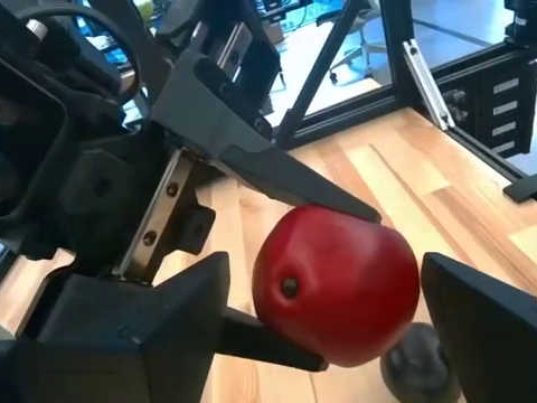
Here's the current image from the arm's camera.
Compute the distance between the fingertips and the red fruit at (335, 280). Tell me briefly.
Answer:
approx 1.0 centimetres
